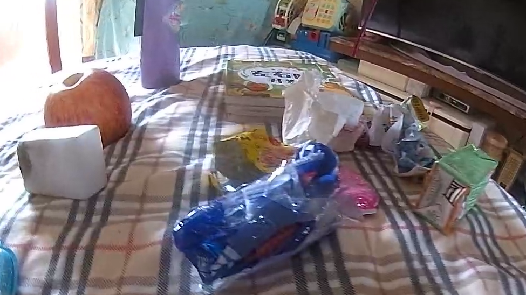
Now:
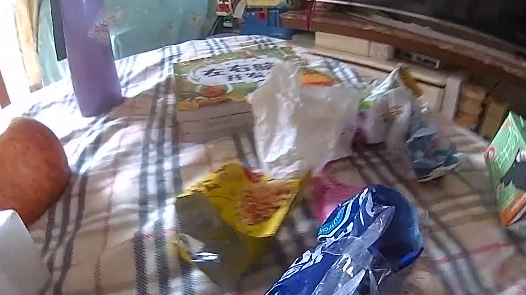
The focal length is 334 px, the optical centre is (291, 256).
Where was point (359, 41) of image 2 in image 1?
[398, 75]
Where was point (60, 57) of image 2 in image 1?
[135, 33]
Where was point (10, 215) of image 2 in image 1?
[92, 128]
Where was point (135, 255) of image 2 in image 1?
[176, 181]
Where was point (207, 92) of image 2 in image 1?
[251, 86]
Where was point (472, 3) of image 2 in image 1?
[510, 55]
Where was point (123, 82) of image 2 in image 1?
[182, 67]
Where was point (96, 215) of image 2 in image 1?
[149, 154]
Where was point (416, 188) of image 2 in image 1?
[397, 181]
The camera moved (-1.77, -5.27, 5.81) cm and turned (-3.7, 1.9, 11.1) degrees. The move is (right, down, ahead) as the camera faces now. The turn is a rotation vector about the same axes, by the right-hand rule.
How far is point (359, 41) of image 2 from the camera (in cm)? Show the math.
In image 1: (398, 75)
Lens distortion: too large to triangulate
Estimated depth ≈ 105.8 cm
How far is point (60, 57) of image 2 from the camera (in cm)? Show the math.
In image 1: (135, 33)
Lens distortion: too large to triangulate
Estimated depth ≈ 25.3 cm
